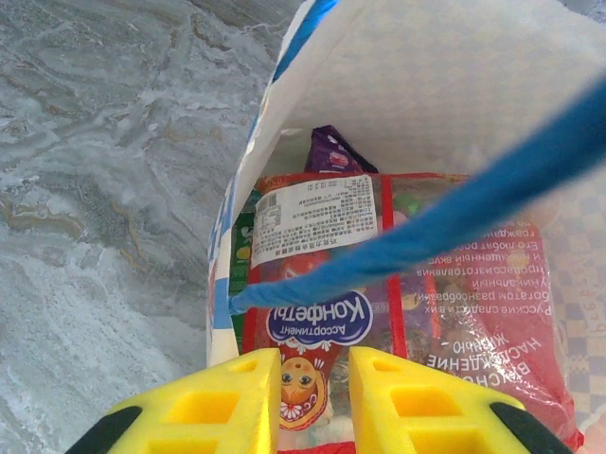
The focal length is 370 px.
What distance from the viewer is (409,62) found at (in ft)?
0.779

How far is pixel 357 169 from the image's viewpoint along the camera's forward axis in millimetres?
345

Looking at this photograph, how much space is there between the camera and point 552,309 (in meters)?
0.203

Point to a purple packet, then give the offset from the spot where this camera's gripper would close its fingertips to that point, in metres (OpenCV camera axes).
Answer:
(331, 151), offset (0.020, -0.104, 0.244)

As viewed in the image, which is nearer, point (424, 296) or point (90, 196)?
point (424, 296)

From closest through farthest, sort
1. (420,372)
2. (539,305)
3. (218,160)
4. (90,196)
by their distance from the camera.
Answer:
(420,372), (539,305), (90,196), (218,160)

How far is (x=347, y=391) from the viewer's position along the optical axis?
0.207 meters

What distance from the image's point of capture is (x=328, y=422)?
20.4cm

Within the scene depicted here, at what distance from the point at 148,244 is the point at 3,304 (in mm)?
111

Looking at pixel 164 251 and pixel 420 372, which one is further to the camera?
pixel 164 251

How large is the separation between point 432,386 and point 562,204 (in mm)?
243

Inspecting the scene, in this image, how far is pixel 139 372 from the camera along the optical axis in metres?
0.303

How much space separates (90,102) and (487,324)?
372 mm

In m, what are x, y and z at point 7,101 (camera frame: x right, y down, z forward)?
(-0.257, -0.108, 0.314)

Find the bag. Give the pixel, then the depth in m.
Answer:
(446,85), 0.253 m

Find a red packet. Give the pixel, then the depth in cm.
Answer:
[454,332], 20.9 cm

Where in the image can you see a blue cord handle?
(426,236)

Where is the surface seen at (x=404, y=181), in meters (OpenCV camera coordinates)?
(0.069, -0.033, 0.266)

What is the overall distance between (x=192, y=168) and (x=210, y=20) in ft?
0.601

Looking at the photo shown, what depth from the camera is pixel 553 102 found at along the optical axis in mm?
238

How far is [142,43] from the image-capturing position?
14.80 inches
